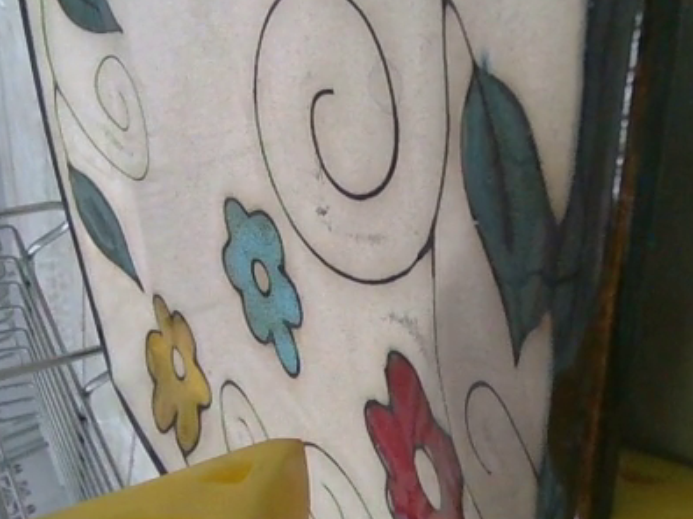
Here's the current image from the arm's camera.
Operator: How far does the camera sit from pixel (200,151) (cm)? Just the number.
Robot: 15.7
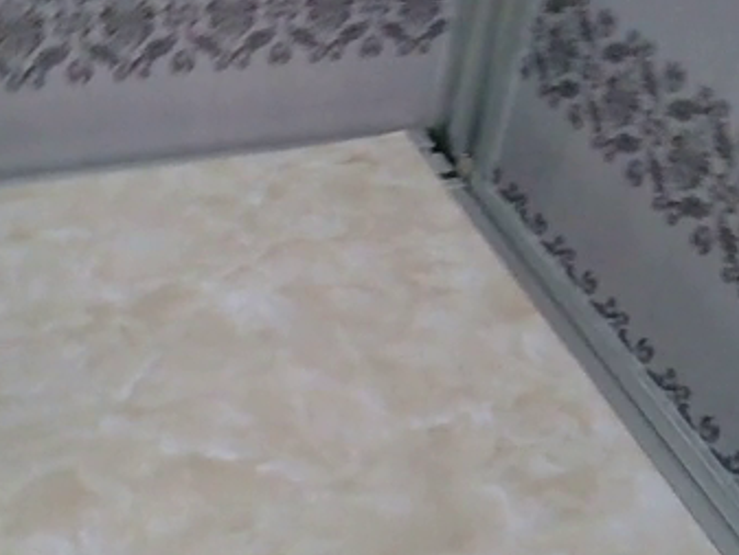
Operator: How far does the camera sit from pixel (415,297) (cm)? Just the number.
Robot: 44.9
